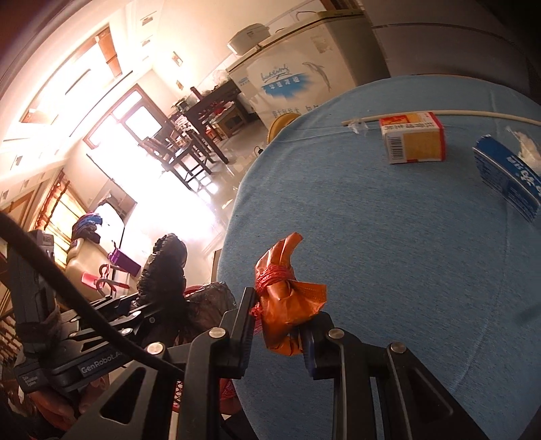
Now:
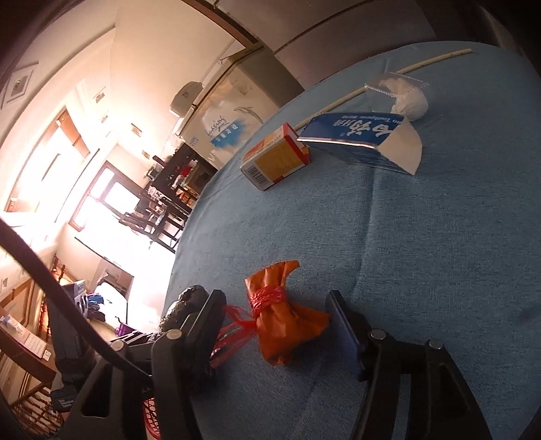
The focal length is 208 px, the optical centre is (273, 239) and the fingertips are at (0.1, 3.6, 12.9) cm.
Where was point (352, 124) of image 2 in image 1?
[522, 170]
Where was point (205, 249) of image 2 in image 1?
[304, 201]
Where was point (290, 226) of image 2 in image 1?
[442, 218]
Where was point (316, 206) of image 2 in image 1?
[466, 211]
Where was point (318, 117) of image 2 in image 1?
[489, 140]
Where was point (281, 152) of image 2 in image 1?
[429, 139]
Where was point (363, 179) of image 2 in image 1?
[500, 206]
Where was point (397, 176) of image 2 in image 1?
[521, 218]
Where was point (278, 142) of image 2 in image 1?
[432, 129]
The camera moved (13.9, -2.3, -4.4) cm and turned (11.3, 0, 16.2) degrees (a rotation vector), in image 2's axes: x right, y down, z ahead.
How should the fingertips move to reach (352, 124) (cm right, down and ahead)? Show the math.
In image 1: (522, 170)
Lens distortion: too large to triangulate
Depth by eye ≈ 12.7 cm
Right of the camera ≈ 5.8 cm
Down from the camera ≈ -8.4 cm
From the fingertips = (right, down, depth) - fingertips = (5.8, -8.4, 12.7) - (0.1, 3.6, 12.9) = (5.7, -12.0, -0.2) cm
Would closing now pinch that exact spot? no
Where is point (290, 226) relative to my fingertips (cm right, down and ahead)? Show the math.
In image 1: (442, 218)
Lens distortion: too large to triangulate
Depth by eye ≈ 20.1 cm
Right of the camera = (x - centre x) × depth / focal length = (290 - 273) × 20.1 / 208 = 1.6 cm
Down from the camera = (y - centre y) × depth / focal length = (226 - 239) × 20.1 / 208 = -1.3 cm
From the fingertips = (right, down, depth) - fingertips = (1.6, -1.3, 20.1) - (0.1, 3.6, 12.9) = (1.5, -4.9, 7.2) cm
Would closing now pinch that exact spot? no
